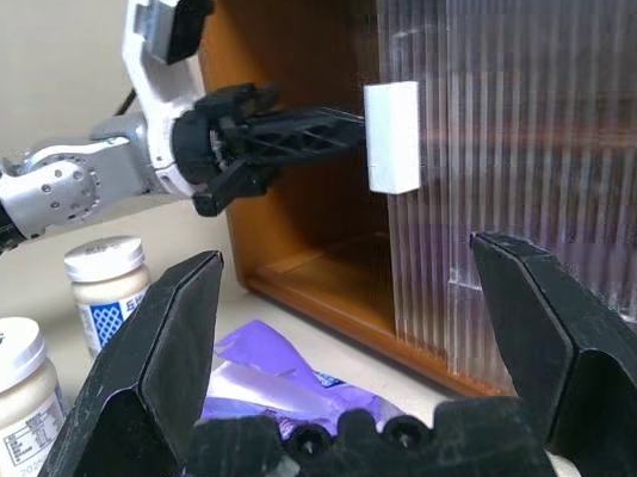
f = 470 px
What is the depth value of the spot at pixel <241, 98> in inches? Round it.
11 inches
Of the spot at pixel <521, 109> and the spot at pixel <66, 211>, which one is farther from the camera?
the spot at pixel <66, 211>
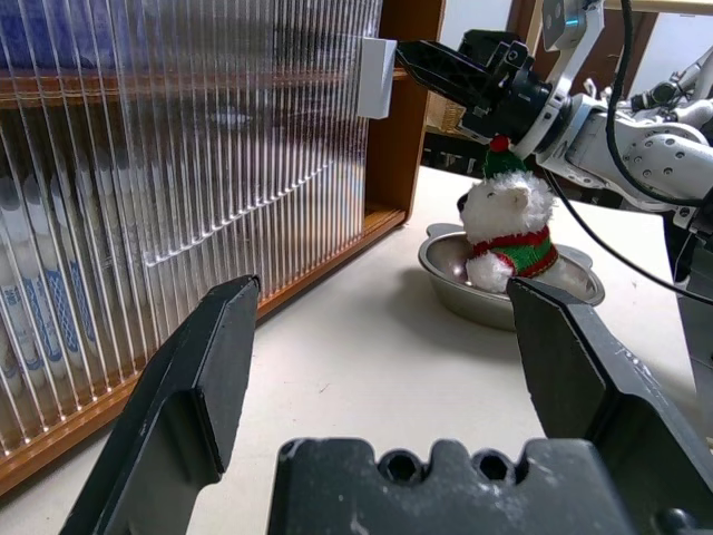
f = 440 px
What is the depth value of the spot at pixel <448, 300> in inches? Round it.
14 inches
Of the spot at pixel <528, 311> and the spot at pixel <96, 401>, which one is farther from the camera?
the spot at pixel <96, 401>
